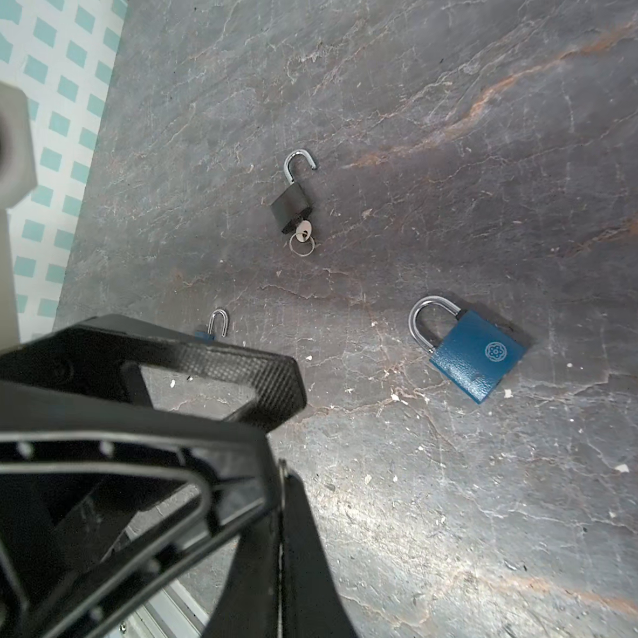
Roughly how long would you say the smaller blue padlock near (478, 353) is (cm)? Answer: I'd put the smaller blue padlock near (478, 353) at 6.5 cm.
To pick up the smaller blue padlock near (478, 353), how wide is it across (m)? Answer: Something like 0.036 m.
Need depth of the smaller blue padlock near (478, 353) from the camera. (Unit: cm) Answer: I'd say 20.2 cm.
